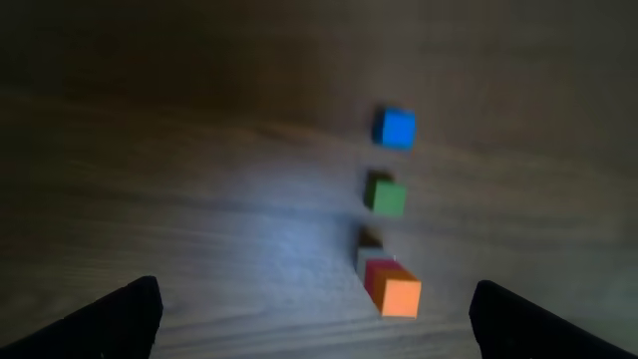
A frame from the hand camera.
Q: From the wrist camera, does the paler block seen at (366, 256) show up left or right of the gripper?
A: Right, that's it.
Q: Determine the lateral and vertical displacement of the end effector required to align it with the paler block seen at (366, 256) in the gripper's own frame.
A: Move the gripper 1.4 inches to the right and 4.1 inches down.
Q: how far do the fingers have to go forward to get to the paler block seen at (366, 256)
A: 5.8 inches.
